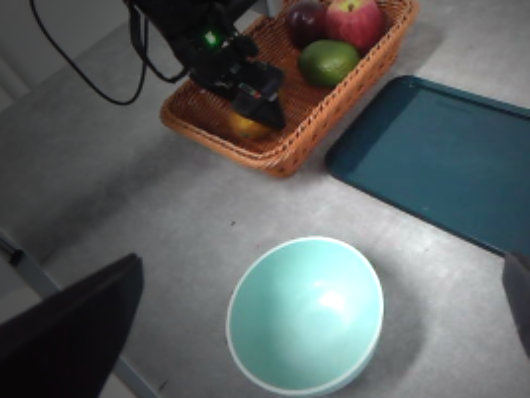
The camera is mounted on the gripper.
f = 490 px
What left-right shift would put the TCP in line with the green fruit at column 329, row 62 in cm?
right 0.7 cm
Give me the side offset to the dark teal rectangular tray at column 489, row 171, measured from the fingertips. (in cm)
right 15.7 cm
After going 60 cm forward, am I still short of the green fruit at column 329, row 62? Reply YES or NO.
NO
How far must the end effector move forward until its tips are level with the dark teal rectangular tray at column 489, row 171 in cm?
approx. 32.2 cm
